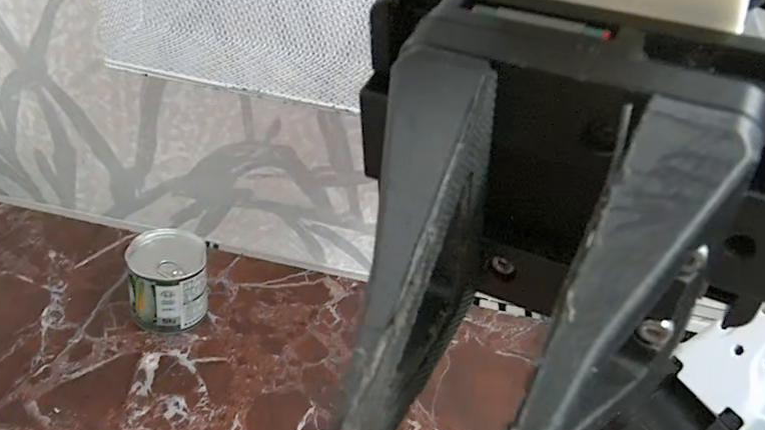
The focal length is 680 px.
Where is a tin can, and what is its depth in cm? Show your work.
Position in the image: (165, 282)
Edges: (164, 229), (169, 331)
Size in the image = √((169 − 164)² + (331 − 229)²) = 102 px
Real size ≈ 9.1 cm
Distance from the camera = focal length × real size / size in the image = 680 × 9.1 / 102 = 60.7 cm
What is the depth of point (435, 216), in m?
0.126
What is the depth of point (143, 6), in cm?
66.1
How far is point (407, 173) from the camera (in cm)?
13.0
